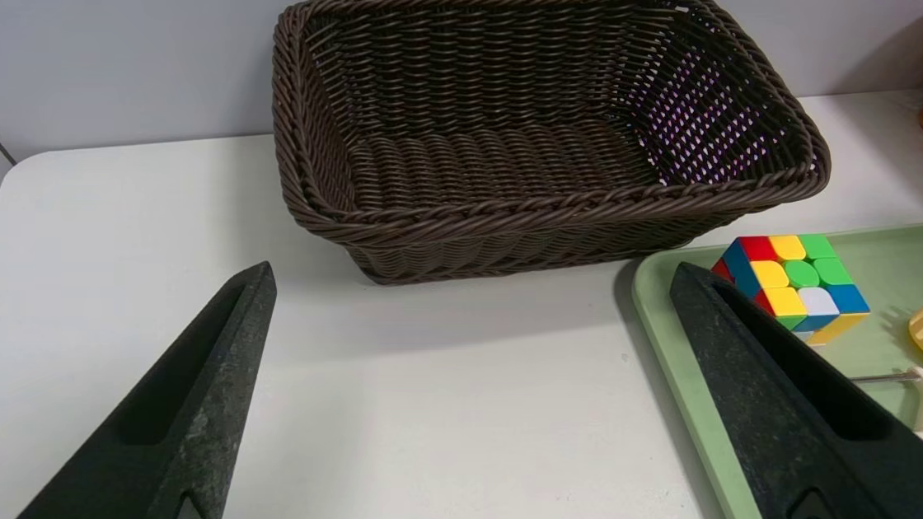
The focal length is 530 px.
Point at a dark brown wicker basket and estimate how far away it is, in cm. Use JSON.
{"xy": [519, 134], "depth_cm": 42.2}
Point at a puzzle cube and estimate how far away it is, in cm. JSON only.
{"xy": [783, 268], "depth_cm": 29.7}
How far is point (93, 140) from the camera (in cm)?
41.1
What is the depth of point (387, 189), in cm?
38.3
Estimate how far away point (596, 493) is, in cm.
28.2
